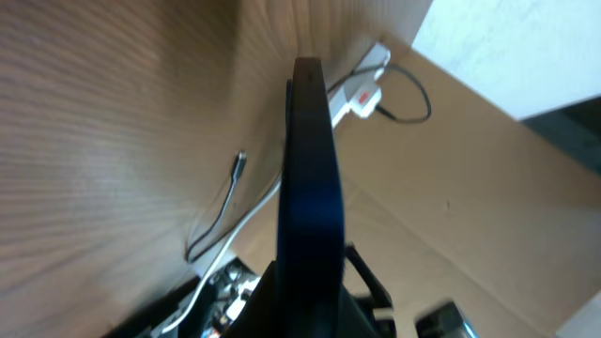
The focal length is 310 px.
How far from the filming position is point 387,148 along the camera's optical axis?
0.906 m

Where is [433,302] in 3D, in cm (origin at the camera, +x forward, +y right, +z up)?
(86.7, 37.4, -38.2)

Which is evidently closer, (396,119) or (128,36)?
(128,36)

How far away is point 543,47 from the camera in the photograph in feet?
1.786

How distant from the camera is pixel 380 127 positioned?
91.2 centimetres

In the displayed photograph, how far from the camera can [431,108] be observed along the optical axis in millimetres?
886

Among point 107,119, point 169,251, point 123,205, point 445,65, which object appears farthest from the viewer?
point 445,65

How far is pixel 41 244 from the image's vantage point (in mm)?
154

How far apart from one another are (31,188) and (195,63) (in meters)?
0.090

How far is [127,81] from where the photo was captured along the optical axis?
0.126m

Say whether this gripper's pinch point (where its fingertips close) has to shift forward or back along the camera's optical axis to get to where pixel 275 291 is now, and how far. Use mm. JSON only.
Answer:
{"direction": "back", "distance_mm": 23}

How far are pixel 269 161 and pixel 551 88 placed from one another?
61.6cm

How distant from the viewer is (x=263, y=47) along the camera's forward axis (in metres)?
0.200

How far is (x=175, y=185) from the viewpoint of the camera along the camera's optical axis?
0.236 m

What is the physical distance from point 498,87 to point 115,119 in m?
0.873

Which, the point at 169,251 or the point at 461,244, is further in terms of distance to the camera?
the point at 461,244

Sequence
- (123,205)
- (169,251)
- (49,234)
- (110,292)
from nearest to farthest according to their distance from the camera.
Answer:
(49,234)
(123,205)
(110,292)
(169,251)

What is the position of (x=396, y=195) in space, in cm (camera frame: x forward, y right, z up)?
(89.7, 27.6, -7.7)

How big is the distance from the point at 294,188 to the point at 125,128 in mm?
122

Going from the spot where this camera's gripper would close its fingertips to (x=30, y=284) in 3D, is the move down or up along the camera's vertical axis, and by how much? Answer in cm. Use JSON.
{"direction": "down", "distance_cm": 3.1}

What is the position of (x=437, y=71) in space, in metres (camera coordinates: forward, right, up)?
(0.886, 0.392, 0.285)

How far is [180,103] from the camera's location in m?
0.169

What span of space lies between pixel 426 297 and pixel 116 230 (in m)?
0.883

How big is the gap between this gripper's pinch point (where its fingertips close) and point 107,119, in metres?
0.107

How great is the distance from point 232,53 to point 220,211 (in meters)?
0.271

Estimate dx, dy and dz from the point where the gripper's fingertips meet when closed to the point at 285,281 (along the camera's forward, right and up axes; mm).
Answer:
(-40, -2, 13)

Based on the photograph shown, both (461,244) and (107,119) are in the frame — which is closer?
(107,119)
